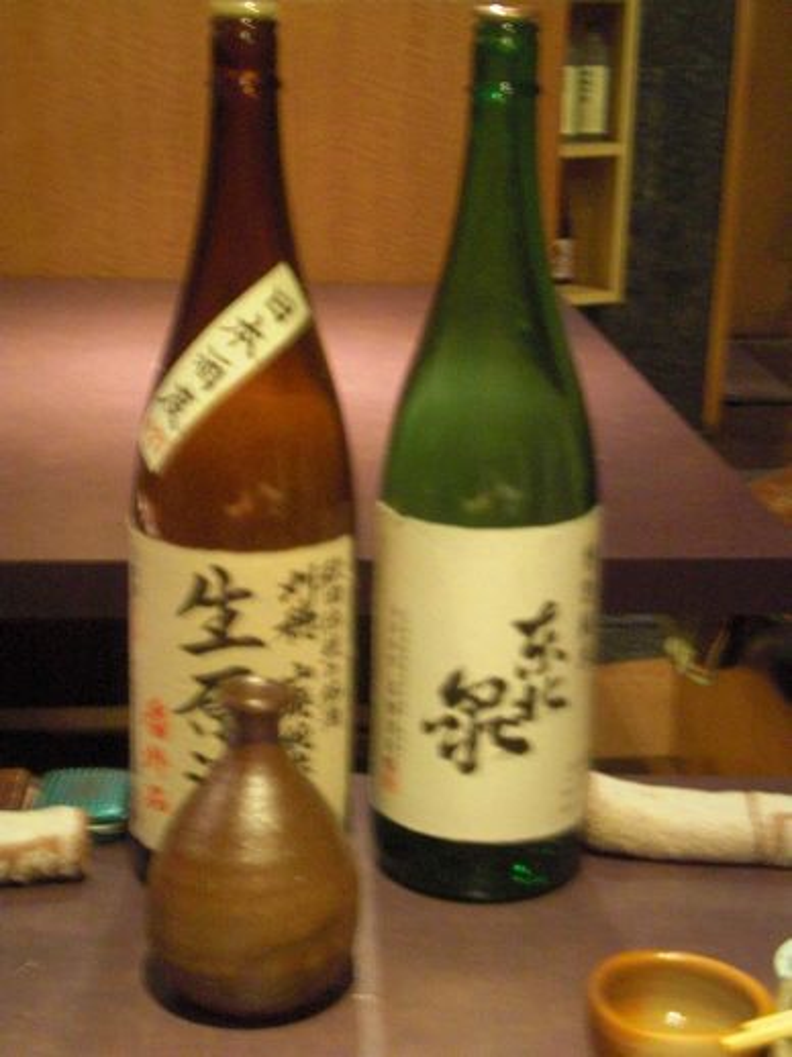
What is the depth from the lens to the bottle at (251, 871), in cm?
78.9
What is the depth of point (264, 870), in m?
0.746
